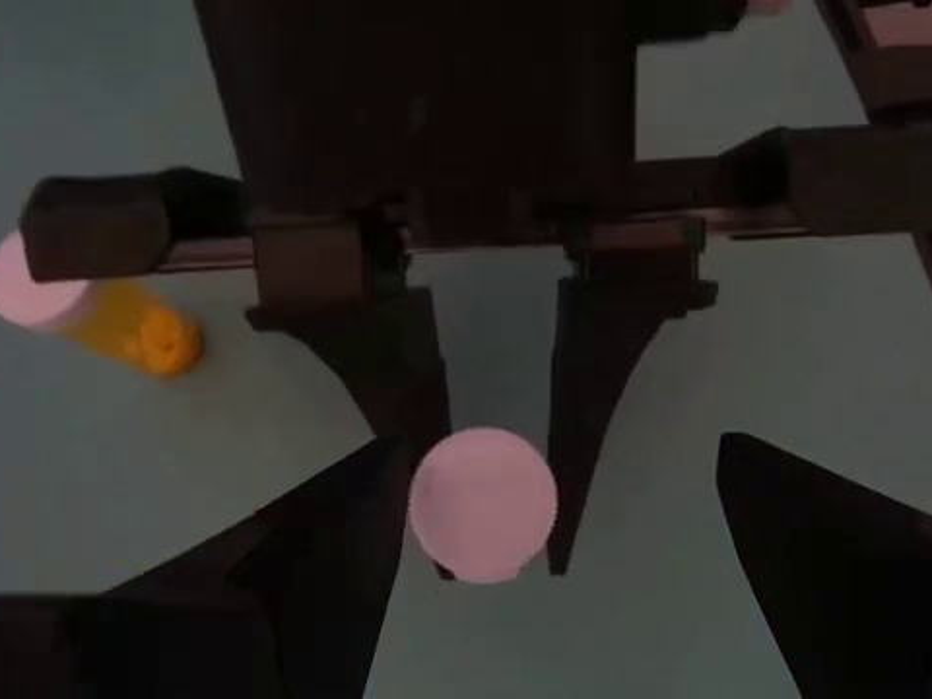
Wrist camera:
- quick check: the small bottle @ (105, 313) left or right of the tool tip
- left
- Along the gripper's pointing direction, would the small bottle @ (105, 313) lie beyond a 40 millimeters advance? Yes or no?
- yes
